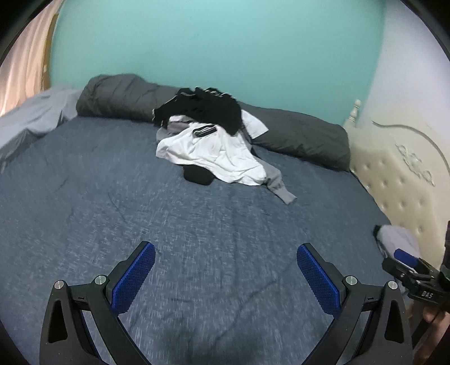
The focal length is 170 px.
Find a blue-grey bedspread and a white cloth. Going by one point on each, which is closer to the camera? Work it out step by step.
Blue-grey bedspread: at (225, 293), depth: about 31.9 cm
White cloth: at (224, 154), depth: about 71.2 cm
Comparison: 31.9 < 71.2
Closer to the camera: blue-grey bedspread
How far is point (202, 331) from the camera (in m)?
0.243
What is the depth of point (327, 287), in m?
0.067
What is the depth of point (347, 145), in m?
0.911
